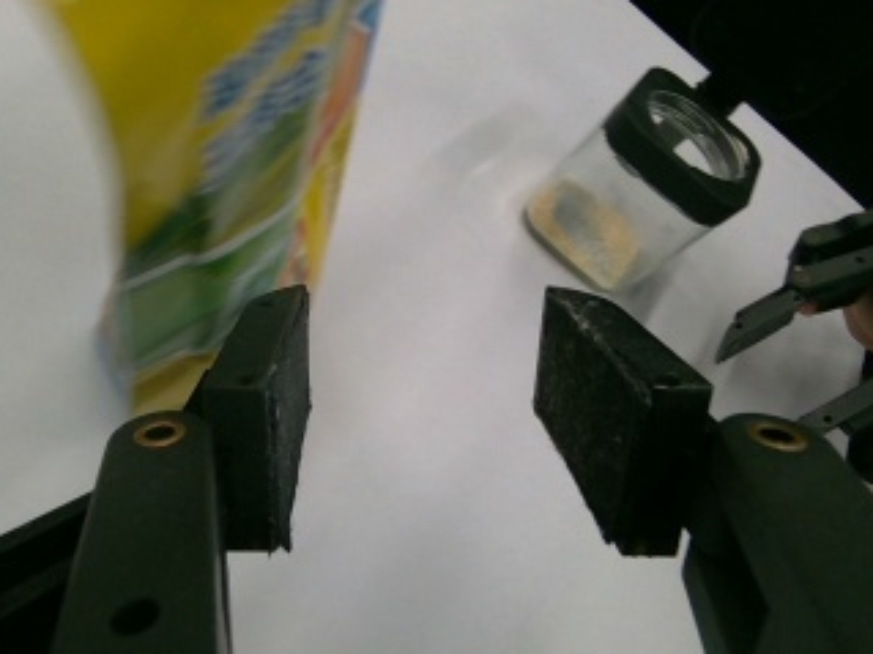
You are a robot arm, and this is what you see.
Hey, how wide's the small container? Around 69 millimeters
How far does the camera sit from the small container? Around 269 millimeters
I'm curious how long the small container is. Around 103 millimeters
